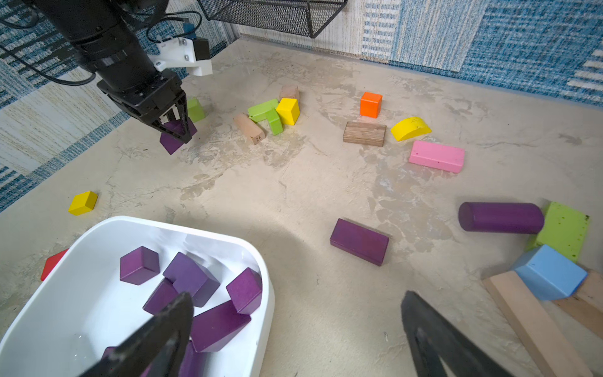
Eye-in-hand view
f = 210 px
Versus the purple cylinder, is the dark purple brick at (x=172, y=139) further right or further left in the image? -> left
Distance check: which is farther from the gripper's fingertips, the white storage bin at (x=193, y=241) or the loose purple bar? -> the white storage bin
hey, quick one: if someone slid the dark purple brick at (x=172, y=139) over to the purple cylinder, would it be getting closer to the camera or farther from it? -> closer
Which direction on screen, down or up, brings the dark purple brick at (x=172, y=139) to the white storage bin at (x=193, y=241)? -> down
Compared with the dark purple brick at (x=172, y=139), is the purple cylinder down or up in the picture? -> down
